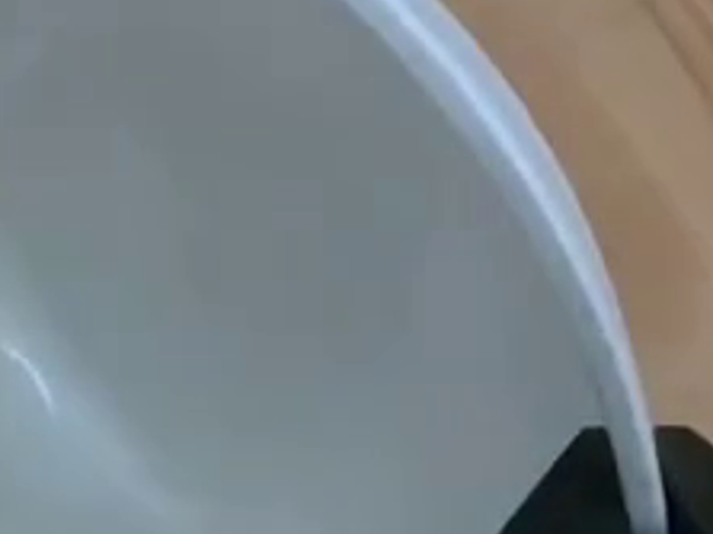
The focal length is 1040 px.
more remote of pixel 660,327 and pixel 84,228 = pixel 660,327
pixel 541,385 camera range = 11.0cm
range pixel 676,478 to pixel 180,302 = 6.9cm
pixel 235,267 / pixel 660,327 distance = 11.9cm
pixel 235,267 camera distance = 12.9cm
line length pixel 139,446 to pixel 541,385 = 5.9cm
